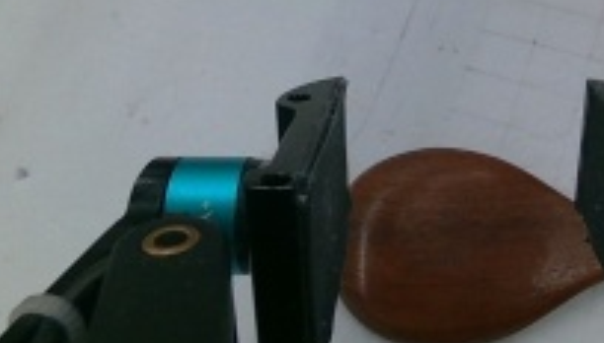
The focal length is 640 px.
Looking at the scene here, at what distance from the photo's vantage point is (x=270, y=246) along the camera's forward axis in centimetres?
8.0

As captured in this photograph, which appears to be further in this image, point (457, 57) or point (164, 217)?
point (457, 57)

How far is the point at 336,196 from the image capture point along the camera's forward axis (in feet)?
0.326

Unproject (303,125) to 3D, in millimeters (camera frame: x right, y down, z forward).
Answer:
(0, -7, 93)

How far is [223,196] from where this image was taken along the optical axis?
8.5cm

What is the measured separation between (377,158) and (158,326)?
20.4 centimetres

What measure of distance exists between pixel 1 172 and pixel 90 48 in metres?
0.067

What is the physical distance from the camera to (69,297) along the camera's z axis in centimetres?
7.3

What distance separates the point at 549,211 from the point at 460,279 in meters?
0.040

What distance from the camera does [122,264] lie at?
71 mm

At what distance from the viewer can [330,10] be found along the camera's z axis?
28.8 cm

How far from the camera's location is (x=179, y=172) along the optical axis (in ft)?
0.292

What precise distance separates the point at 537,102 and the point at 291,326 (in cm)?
19.6

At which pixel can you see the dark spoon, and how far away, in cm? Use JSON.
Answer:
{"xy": [460, 243], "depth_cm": 22.7}

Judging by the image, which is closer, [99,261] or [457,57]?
[99,261]

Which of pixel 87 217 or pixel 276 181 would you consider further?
pixel 87 217

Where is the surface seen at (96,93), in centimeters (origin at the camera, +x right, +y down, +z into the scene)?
(-9.2, -3.7, 30.8)

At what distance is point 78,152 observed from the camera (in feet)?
0.985
